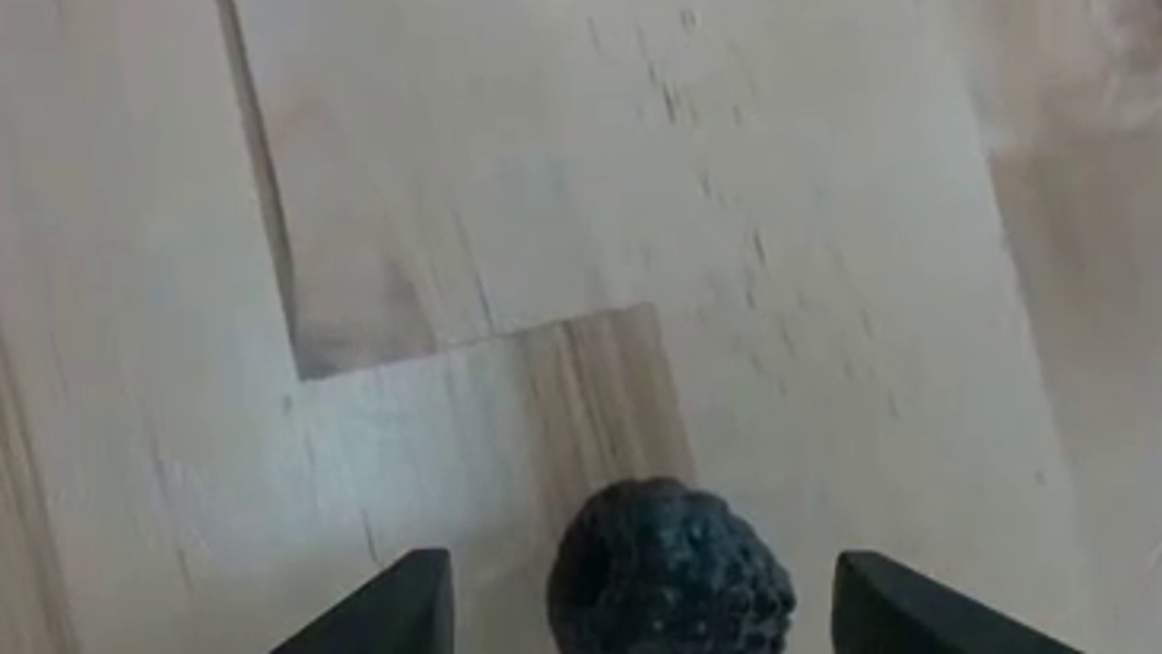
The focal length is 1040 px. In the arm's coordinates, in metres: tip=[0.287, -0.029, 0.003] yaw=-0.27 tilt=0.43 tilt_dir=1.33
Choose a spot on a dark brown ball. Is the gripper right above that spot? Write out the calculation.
Dark brown ball: at (668, 588)
Going straight down, the gripper lands at: (674, 596)
Gap right in the image ≈ 0.000 m
Gap up in the image ≈ 0.001 m
Image right, in the arm's axes = (cos(yaw), sin(yaw)) = (cos(-0.27), sin(-0.27)) = (0.964, -0.267)
Image up, in the arm's axes = (-sin(yaw), cos(yaw)) = (0.267, 0.964)
Move = gap right * image right + gap up * image up = 0.000 * (0.964, -0.267) + 0.001 * (0.267, 0.964) = (0.000, 0.001) m
Goal = tip + move = (0.287, -0.029) + (0.000, 0.001) = (0.287, -0.028) m
Distance to move = sqrt(0.000^2 + 0.001^2) = 0.001 m
Lined up (within 0.02 m)? 0.001 < 0.02, so yes
